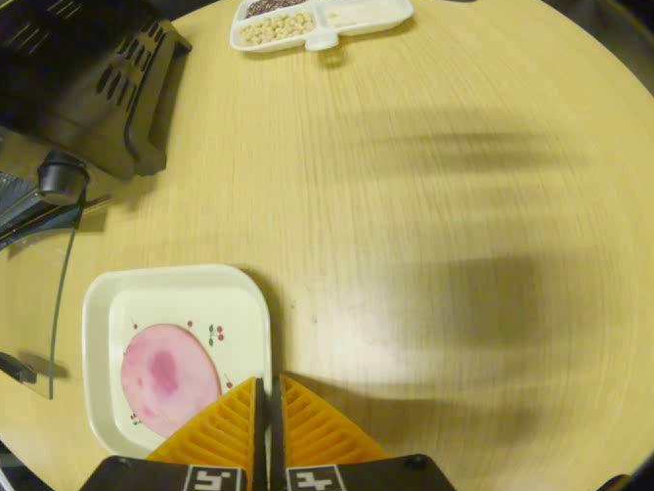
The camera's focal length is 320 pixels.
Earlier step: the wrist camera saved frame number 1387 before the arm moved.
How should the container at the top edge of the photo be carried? Level and slowly, to avoid spills
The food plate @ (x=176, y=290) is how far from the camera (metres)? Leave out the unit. 0.167
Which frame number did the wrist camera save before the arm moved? Frame 1387
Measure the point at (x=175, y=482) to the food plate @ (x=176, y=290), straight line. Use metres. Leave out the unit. 0.135
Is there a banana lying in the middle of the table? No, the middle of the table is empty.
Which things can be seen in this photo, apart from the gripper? Table, black oven-like appliance, square tray, pink round item, divided dish with small foods
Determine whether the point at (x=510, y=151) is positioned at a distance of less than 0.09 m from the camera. no
